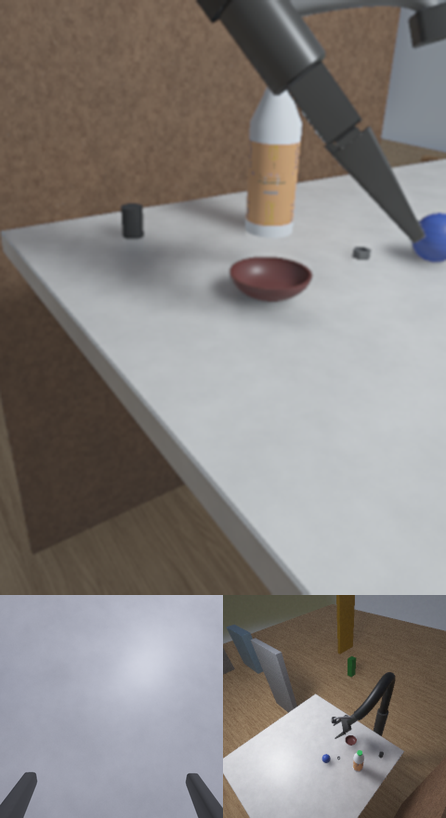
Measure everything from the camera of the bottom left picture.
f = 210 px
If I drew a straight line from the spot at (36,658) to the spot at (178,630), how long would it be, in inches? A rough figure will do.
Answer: Roughly 8 in in a straight line.
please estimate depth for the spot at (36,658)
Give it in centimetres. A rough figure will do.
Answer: Estimated at 25 cm.
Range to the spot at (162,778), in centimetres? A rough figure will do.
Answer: Roughly 23 cm from the viewpoint.
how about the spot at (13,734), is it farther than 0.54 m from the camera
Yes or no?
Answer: No
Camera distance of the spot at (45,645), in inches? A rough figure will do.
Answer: That's 10 in.
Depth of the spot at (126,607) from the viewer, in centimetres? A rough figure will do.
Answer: 29 cm, roughly.
